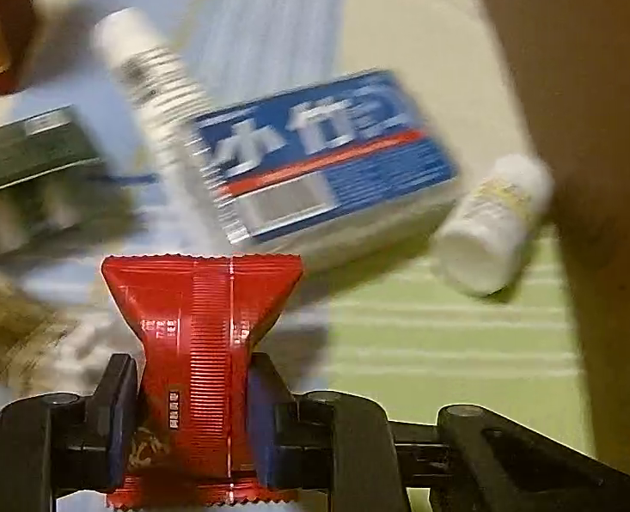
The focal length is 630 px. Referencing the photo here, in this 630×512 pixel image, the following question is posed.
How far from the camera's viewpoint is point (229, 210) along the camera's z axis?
0.18 m

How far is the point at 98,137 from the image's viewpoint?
0.25 meters

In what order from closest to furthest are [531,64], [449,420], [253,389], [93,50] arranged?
[449,420] < [253,389] < [531,64] < [93,50]

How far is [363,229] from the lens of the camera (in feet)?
0.65

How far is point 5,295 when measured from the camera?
0.18 metres

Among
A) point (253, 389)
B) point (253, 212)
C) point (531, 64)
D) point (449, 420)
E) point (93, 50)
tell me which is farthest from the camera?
point (93, 50)

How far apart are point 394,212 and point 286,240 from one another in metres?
0.04

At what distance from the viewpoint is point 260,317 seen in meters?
0.14

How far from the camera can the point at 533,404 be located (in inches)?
7.38

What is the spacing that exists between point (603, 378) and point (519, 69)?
5.86 inches

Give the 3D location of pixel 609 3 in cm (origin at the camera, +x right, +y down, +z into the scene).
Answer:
(9.2, -7.3, 17.0)

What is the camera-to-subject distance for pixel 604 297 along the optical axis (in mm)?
181

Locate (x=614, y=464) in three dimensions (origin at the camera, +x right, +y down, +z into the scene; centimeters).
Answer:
(8.5, 5.7, 16.0)

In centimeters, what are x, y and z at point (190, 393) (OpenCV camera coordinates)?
(-2.6, 3.0, 13.6)

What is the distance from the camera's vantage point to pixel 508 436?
89 millimetres

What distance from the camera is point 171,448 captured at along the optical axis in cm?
13.5

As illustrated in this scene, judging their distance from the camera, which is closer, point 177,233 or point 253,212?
point 253,212

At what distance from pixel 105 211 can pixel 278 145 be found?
0.07 m

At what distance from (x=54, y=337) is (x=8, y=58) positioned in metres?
0.16

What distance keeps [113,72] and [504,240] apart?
169mm

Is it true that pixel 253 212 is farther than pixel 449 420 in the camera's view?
Yes

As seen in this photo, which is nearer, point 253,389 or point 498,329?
point 253,389

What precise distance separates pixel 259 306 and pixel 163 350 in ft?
0.08
